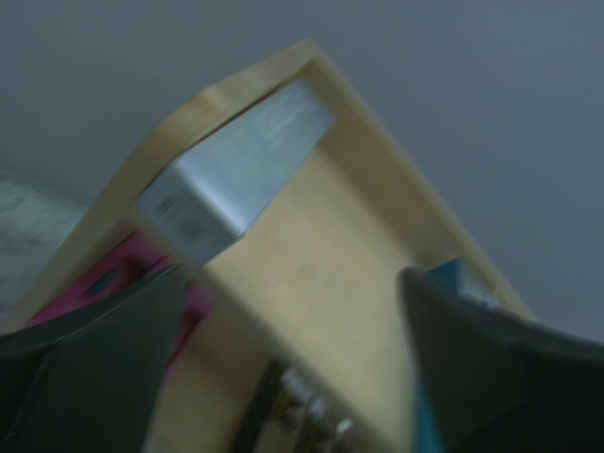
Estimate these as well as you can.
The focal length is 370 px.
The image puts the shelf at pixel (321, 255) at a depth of 25.9 cm.
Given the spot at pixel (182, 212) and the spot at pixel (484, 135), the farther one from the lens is the spot at pixel (484, 135).
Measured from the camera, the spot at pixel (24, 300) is 26.5 cm away.
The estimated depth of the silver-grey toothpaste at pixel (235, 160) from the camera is 17.8 cm.
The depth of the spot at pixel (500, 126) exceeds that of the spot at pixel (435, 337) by 35.7 cm.
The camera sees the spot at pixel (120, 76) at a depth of 46.0 cm.
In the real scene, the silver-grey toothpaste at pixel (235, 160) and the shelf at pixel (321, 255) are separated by 10.6 cm, point to point.
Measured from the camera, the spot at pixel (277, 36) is 41.8 cm away.
